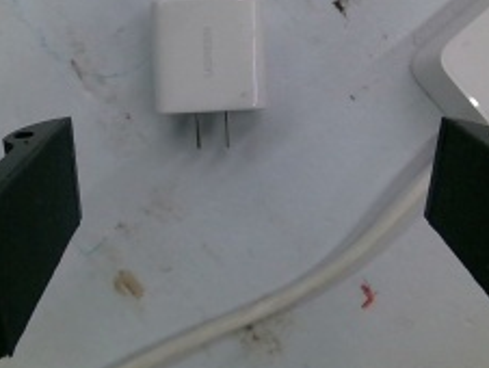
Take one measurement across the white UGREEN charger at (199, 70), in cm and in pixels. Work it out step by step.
Physical size ≈ 4.5 cm
Endpoints: (154, 72), (264, 68)
Apparent size = √((264 - 154)² + (72 - 68)²) = 110 px
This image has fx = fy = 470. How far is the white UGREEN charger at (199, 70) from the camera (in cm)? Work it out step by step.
Depth = focal length × physical size / apparent size = 470 × 4.5 / 110 = 19.2 cm
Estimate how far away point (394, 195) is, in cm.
21.9
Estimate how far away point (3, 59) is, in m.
0.223
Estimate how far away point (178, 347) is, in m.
0.222
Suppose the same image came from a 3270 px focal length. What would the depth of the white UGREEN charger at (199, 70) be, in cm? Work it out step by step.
Depth = focal length × physical size / apparent size = 3270 × 4.5 / 110 = 133.8 cm
